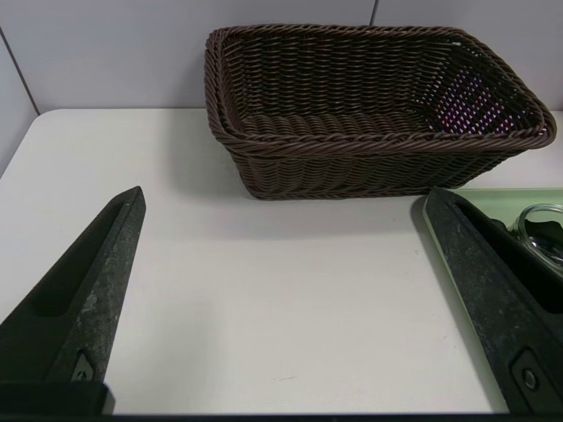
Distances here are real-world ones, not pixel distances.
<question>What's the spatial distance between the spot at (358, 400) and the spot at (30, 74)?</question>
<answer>They're about 483 mm apart.</answer>
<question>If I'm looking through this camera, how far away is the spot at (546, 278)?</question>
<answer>Estimated at 83 mm.</answer>
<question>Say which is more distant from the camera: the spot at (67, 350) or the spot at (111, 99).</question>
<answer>That's the spot at (111, 99).</answer>
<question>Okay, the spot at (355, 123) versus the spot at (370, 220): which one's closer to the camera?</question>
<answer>The spot at (370, 220) is closer to the camera.</answer>
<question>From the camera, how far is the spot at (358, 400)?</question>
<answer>The camera is 268 mm from the spot at (358, 400).</answer>
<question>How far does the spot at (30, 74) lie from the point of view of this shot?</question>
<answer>422 mm or so.</answer>
